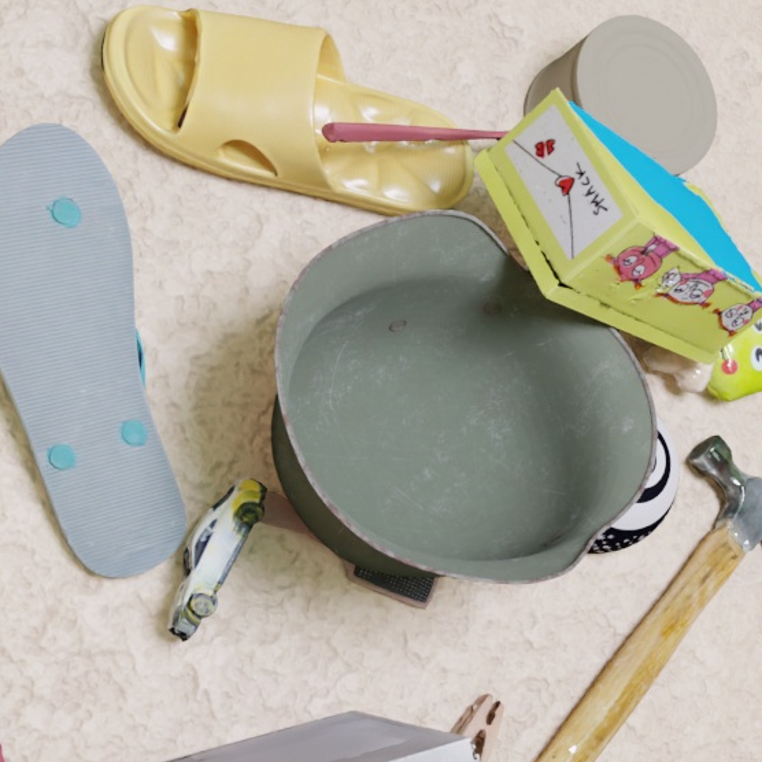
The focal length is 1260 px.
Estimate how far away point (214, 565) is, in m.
0.74
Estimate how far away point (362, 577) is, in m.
0.81
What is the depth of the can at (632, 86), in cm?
94.4
